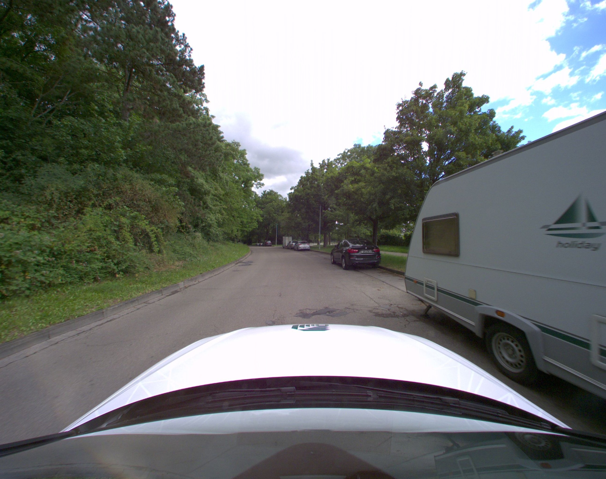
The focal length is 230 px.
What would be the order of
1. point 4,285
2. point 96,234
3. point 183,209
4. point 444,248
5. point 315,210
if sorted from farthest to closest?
1. point 315,210
2. point 183,209
3. point 96,234
4. point 4,285
5. point 444,248

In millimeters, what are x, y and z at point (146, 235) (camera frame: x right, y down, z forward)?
(-6313, -95, 8905)

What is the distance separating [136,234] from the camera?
28.0ft

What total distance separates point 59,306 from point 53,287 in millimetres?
1272

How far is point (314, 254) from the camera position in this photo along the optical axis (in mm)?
25094

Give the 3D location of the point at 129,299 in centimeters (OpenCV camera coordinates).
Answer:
(-429, 146, 549)

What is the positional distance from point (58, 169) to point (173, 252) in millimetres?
4534

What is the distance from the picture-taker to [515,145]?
2319 mm

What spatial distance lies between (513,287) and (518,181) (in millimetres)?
1078

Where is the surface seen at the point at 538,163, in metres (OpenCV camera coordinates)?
(2.17, -0.69, 2.12)

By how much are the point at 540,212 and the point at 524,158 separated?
57 centimetres

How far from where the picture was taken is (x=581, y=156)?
1802 mm

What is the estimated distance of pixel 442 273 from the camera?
3.59 m

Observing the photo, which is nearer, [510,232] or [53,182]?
[510,232]

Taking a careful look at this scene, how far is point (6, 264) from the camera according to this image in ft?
13.7

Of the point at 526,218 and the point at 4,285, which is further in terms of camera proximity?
the point at 4,285

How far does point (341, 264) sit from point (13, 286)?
1265 cm

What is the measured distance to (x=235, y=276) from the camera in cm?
1024

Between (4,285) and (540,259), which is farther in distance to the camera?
(4,285)

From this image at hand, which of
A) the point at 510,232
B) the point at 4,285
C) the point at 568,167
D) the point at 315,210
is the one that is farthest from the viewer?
the point at 315,210

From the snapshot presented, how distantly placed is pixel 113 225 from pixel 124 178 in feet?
5.88

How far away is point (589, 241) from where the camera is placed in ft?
5.74

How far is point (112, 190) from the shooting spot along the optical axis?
7316 mm
